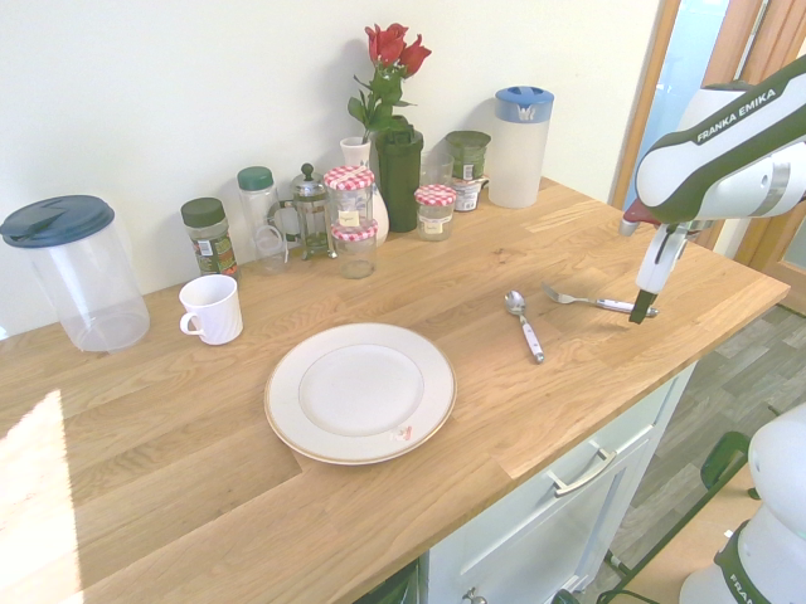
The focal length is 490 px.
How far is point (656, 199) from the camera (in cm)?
54.5
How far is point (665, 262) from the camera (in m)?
0.643
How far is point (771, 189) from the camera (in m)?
0.523
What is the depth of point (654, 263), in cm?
65.1
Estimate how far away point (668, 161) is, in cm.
52.6
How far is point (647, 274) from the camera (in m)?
0.662
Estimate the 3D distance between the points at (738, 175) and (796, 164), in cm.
6.6
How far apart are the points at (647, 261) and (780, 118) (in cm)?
26.1
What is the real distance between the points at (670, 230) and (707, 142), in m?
0.167
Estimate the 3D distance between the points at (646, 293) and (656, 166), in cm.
24.6
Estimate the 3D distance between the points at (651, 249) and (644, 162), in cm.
13.5
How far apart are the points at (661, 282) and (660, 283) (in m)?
0.002
